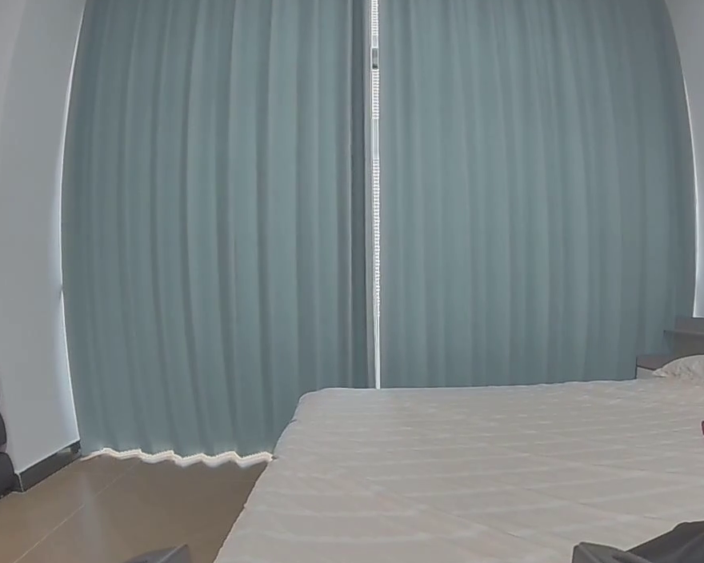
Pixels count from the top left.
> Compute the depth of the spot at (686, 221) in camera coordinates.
About 1.90m from the camera.
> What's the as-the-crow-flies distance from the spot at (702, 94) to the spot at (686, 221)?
0.73m
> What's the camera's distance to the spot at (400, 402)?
I'd say 1.36m.
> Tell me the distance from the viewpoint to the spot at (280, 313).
It's 1.92m away.
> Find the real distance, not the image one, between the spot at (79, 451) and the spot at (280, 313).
It comes to 1.32m.
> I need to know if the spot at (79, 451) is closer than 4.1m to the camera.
yes
